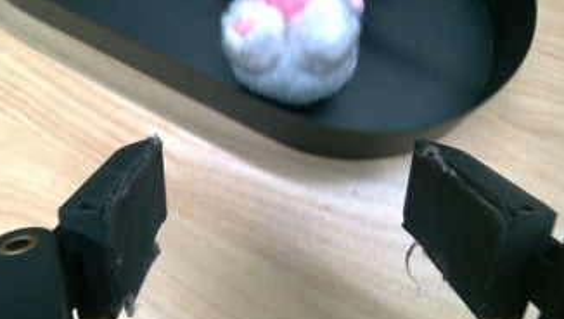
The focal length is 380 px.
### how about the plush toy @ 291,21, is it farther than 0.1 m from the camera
yes

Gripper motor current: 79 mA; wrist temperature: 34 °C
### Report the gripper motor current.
79 mA

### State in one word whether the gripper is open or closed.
Open

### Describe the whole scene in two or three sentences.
A fuzzy, whitish-grey toy with pink patches sits inside a black container with a rounded corner. The container rests on a light wood-grain surface. Two dark gripper fingers with worn edges reach in from the lower left and lower right.

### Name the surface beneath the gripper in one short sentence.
It is a light wood-grain surface.

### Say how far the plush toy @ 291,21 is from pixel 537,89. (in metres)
0.130

